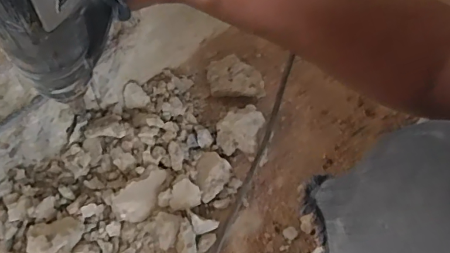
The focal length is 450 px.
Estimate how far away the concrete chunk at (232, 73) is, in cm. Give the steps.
Endpoints: (206, 76), (262, 76)
True size ~ 8.1 cm
Size in pixels = 262 - 206 = 56 px
Depth = focal length * true size / size in pixels = 450 * 8.1 / 56 = 65.1 cm
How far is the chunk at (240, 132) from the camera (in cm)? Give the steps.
Endpoints: (249, 104), (249, 153)
True size ~ 6.8 cm
Size in pixels = 153 - 104 = 49 px
Depth = focal length * true size / size in pixels = 450 * 6.8 / 49 = 62.4 cm
